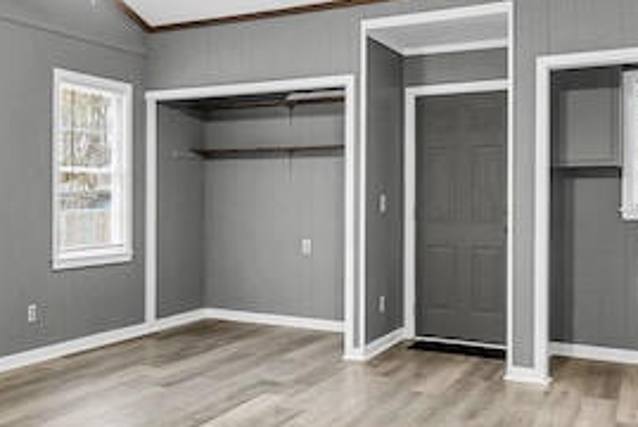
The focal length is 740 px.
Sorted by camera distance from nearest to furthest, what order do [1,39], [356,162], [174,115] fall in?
[1,39] → [356,162] → [174,115]

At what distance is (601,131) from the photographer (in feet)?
19.8

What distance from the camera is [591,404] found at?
4.99 meters

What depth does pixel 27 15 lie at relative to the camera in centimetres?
527

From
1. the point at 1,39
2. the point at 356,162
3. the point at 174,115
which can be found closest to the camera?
the point at 1,39

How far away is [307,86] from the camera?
626cm

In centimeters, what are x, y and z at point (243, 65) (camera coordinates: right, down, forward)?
(-69, -131, 646)

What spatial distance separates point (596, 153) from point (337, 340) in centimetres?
259

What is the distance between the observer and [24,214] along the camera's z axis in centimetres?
531

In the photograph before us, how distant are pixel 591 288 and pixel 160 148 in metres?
3.90

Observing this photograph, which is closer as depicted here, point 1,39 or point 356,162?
point 1,39

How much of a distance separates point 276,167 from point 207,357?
89.5 inches

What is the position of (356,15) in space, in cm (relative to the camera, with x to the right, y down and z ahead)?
(28, -161, 606)

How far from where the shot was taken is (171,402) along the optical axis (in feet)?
15.1

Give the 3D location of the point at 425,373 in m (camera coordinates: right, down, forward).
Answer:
(0.74, 1.17, 5.65)

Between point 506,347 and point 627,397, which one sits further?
point 506,347

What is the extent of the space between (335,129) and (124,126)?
202 cm

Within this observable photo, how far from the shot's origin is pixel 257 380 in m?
5.23

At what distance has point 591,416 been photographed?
473 centimetres

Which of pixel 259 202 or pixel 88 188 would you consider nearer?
pixel 88 188

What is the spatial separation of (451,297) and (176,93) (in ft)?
10.1

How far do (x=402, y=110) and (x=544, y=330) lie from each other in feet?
7.74

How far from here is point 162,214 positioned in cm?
700
